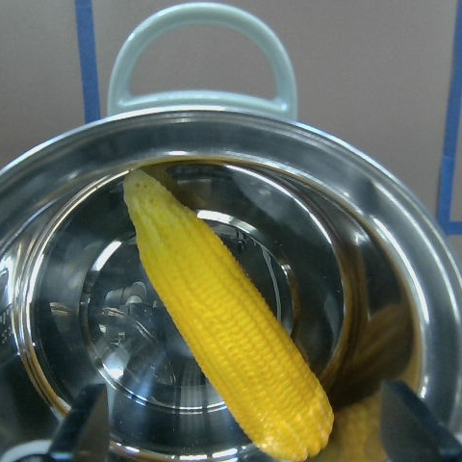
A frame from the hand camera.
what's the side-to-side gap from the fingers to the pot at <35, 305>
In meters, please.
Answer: 0.110 m to the left
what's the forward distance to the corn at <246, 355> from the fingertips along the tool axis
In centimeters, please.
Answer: 6.2 cm
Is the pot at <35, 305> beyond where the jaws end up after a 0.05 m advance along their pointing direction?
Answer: yes
